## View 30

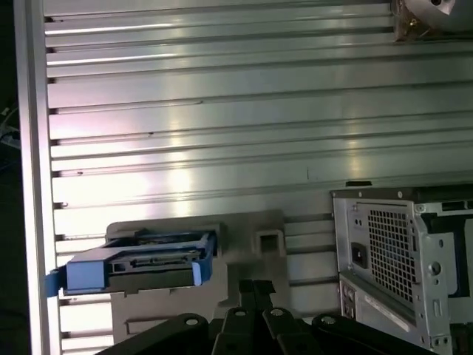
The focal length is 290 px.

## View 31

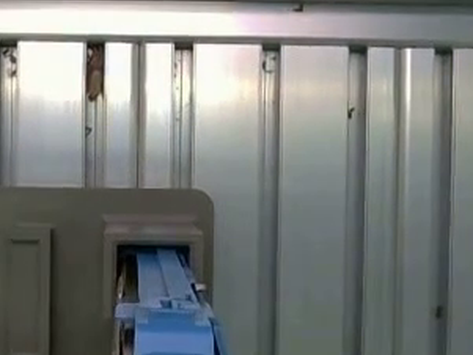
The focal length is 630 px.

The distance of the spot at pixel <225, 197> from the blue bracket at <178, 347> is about 16.1 cm.
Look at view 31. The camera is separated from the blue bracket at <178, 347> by 13.0 cm.
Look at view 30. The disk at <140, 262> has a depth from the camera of 21.3 cm.
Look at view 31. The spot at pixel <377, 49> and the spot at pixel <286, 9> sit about 4.6 cm from each other.
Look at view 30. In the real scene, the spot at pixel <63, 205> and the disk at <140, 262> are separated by 21.7 cm, point to point.
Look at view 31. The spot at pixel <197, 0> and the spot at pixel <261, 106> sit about 5.7 cm from each other.
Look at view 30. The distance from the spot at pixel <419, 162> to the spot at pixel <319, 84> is 16.5 cm.
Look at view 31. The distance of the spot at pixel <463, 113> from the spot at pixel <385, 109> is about 3.6 cm.
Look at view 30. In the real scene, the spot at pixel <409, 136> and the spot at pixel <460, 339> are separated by 25.1 cm, point to point.
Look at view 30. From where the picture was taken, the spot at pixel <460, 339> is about 20.9 cm away.
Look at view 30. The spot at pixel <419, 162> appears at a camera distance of 37.9 cm.
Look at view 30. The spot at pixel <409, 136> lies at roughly 38.0 cm from the camera.
